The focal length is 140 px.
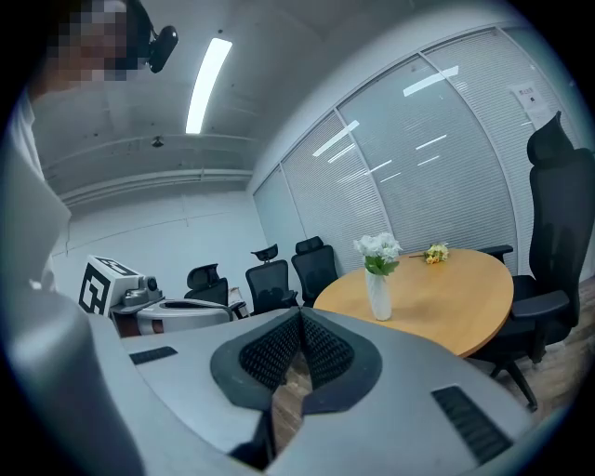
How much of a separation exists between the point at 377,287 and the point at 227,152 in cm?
339.6

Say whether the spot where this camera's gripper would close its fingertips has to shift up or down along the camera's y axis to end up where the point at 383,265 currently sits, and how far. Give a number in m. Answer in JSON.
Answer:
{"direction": "down", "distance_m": 0.031}

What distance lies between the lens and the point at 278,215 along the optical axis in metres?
2.338

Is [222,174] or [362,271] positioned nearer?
[362,271]

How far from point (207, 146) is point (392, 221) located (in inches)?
127.72

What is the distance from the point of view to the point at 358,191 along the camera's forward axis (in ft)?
4.279

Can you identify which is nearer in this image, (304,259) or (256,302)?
(256,302)

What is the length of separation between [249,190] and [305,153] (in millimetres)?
1649

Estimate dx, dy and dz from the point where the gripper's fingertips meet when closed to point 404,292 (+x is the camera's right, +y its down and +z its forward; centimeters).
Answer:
(47.0, 19.0, 40.5)

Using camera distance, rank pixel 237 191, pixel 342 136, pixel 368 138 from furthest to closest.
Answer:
pixel 237 191 > pixel 342 136 > pixel 368 138

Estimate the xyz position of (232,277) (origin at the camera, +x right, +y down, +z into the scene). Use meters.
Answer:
(-1.223, 0.739, 2.385)

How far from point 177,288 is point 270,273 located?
5.895ft

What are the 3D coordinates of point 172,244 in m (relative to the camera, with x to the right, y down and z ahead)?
(-2.196, 0.133, 1.941)

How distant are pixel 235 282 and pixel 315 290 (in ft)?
5.292

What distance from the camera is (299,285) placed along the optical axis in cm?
218.6

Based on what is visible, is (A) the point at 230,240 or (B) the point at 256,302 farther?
(A) the point at 230,240

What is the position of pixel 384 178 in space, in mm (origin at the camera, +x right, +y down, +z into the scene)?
(760, -532, 1098)

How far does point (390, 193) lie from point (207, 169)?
8.792 feet

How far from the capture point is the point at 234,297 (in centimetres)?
231.6

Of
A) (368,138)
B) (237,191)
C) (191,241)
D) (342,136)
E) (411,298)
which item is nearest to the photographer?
(411,298)

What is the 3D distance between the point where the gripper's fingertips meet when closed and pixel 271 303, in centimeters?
146.2

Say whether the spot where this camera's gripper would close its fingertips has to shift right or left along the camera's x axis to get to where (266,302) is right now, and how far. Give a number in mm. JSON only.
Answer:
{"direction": "left", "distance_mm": 348}

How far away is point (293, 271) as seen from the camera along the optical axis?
7.406 feet

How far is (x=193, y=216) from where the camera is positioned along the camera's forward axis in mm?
2233

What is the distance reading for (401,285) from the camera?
576mm

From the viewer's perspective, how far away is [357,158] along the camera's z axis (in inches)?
48.28

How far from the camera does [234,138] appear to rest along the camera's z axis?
240.5 centimetres
